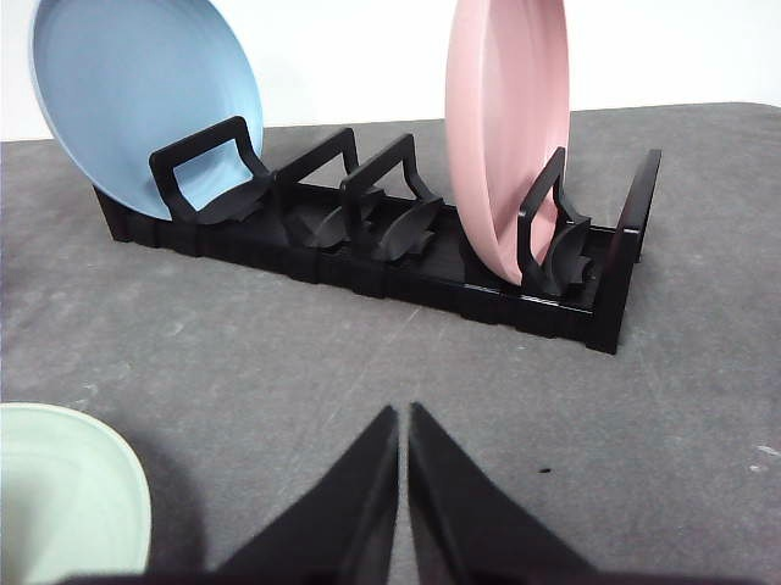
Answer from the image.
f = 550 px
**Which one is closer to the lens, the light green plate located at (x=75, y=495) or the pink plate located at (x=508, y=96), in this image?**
The light green plate.

